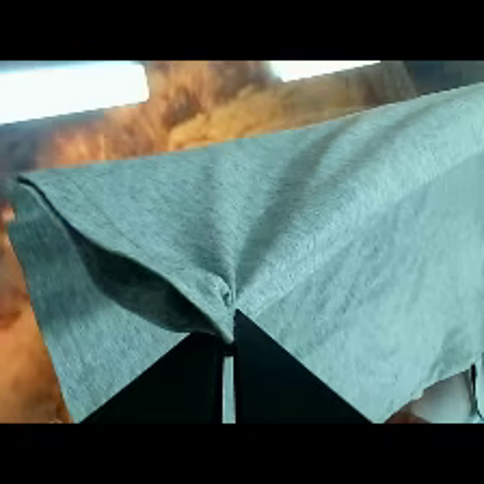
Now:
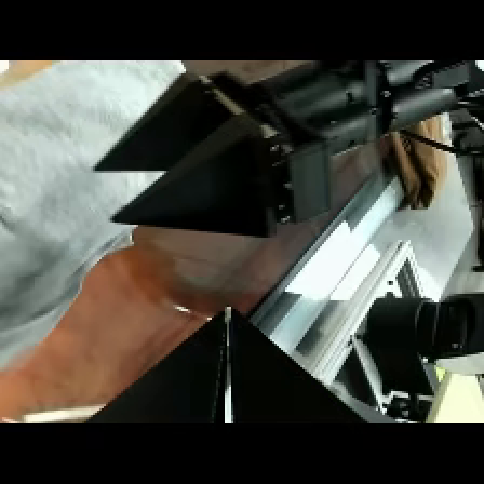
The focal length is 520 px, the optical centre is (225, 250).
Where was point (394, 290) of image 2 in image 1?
out of view
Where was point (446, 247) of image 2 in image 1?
out of view
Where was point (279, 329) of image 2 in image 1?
out of view
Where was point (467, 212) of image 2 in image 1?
out of view
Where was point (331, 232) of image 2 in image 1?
out of view
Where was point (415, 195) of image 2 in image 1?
out of view
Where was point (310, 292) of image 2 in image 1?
out of view
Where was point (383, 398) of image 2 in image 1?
out of view
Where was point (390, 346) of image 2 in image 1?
out of view
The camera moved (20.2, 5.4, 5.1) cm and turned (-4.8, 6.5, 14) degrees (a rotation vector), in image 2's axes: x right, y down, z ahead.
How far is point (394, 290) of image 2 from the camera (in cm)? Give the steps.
Match in image 1: out of view, so can't triangulate
Depth by eye ≈ 79.1 cm
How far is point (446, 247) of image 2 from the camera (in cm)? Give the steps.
Match in image 1: out of view, so can't triangulate
Depth by eye ≈ 101.1 cm
